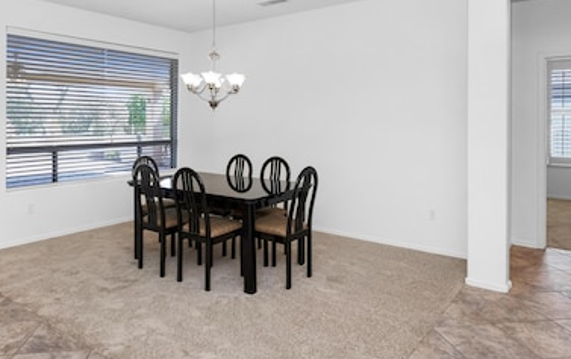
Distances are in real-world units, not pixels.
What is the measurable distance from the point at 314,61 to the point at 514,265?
303 centimetres

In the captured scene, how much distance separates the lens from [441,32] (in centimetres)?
444

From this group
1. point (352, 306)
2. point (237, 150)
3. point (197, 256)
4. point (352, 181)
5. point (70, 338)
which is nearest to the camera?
point (70, 338)

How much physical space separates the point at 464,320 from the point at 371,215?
2037 millimetres

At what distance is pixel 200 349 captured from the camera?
2614 mm

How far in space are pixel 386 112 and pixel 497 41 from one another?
151 cm

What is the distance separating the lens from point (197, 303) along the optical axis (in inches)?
128

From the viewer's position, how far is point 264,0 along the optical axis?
4761mm

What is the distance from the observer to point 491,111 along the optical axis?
3.56m

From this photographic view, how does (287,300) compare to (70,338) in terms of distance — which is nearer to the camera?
(70,338)

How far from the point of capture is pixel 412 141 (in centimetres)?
473

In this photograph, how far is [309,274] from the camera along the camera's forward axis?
152 inches

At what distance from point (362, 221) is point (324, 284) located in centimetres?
157

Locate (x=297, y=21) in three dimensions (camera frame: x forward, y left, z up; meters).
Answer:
(5.35, -0.14, 1.97)

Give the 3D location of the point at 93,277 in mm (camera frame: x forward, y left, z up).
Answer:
(3697, 1661, -841)

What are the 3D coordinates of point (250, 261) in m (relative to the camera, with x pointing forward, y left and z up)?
(3.43, 0.28, -0.63)

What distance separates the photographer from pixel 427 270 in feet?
13.5

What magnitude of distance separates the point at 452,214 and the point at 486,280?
39.0 inches

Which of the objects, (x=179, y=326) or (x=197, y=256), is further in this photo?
(x=197, y=256)

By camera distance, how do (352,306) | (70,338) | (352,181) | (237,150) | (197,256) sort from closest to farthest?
(70,338)
(352,306)
(197,256)
(352,181)
(237,150)

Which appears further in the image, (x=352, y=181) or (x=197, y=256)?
(x=352, y=181)

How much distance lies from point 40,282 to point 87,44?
302cm

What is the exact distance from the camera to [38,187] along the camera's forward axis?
485cm
